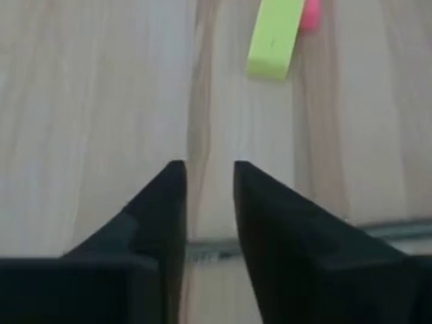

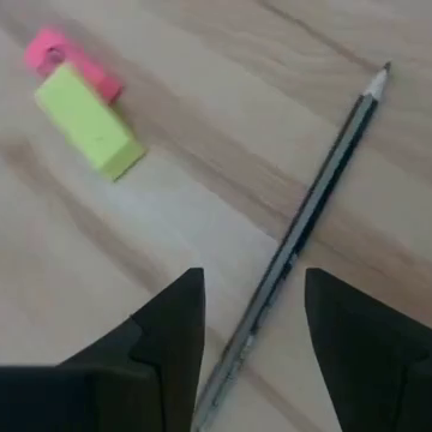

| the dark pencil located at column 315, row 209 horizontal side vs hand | Right. |
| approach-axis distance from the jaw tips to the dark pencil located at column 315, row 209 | 3 cm. |
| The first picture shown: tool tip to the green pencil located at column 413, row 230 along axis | 3 cm. |
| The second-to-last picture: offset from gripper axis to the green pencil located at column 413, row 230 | Right: 8 cm; down: 4 cm. |
